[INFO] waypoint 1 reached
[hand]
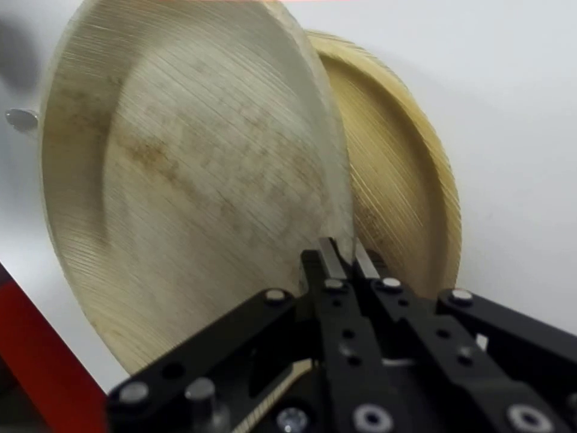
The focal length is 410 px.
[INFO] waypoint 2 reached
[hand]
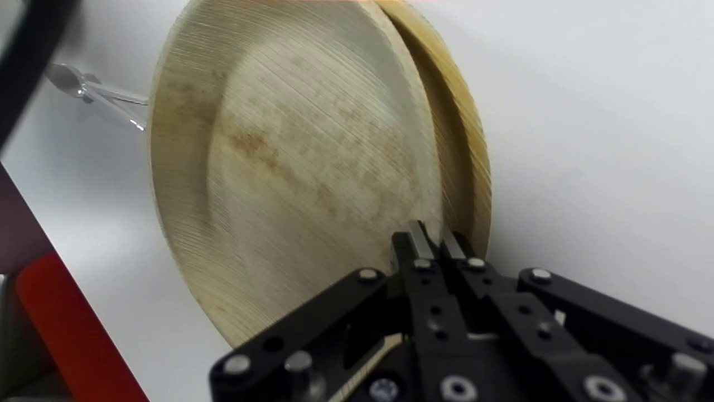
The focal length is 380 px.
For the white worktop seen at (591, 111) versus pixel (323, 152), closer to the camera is the white worktop seen at (591, 111).
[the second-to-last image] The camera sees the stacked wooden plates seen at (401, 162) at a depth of 24.2 cm.
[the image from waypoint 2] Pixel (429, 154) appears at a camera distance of 15.0 cm.
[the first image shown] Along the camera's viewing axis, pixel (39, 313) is 63.1 cm out.
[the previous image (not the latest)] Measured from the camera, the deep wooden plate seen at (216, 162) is 22.5 cm away.
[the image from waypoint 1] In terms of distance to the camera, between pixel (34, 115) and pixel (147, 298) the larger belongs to pixel (34, 115).
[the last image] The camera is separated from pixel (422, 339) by 8.3 cm.
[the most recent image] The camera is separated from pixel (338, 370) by 10.4 cm.
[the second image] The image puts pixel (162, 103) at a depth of 24.5 cm.
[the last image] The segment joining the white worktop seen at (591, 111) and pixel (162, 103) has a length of 24.4 cm.
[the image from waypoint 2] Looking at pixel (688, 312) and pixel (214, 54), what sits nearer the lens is pixel (688, 312).
